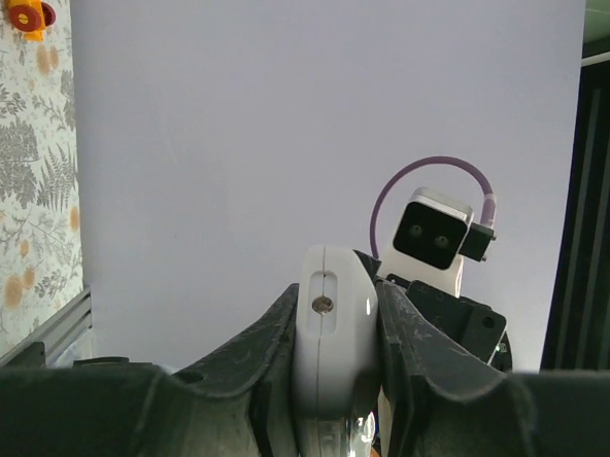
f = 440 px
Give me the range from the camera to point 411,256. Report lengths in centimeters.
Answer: approximately 28.7 centimeters
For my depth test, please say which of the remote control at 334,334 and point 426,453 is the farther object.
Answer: the remote control at 334,334
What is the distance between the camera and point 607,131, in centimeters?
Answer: approximately 212.1 centimeters
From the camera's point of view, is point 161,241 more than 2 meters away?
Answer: nope
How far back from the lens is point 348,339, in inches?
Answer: approximately 3.9 inches
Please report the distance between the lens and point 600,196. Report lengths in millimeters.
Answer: approximately 2170 millimeters
